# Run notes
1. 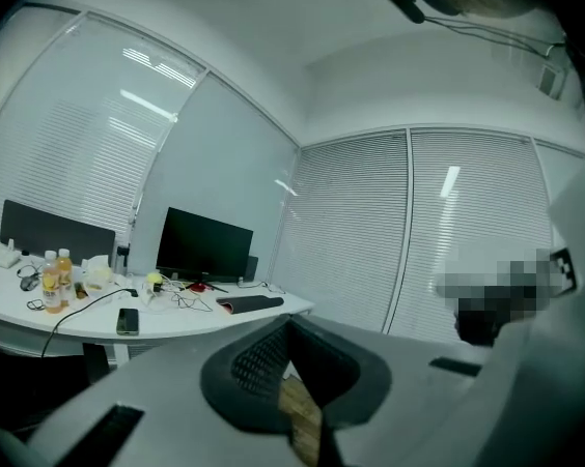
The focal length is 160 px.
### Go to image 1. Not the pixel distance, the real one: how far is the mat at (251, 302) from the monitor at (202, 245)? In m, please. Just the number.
0.493

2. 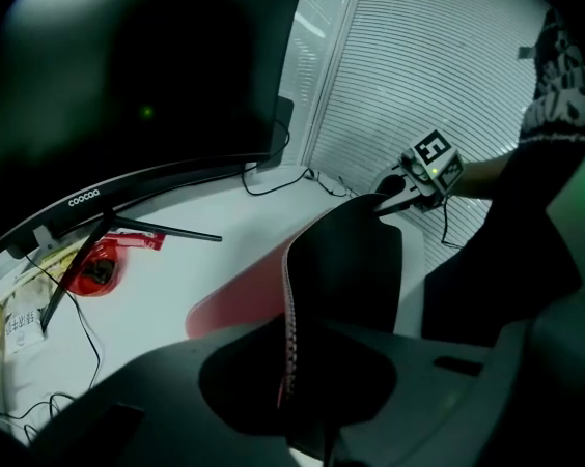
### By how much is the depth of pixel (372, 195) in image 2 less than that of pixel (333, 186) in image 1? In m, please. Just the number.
1.230

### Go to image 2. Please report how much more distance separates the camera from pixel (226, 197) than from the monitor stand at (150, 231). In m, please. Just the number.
0.147

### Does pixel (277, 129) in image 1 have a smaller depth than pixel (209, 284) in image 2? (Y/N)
N

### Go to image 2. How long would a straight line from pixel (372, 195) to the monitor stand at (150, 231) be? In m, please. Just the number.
0.395

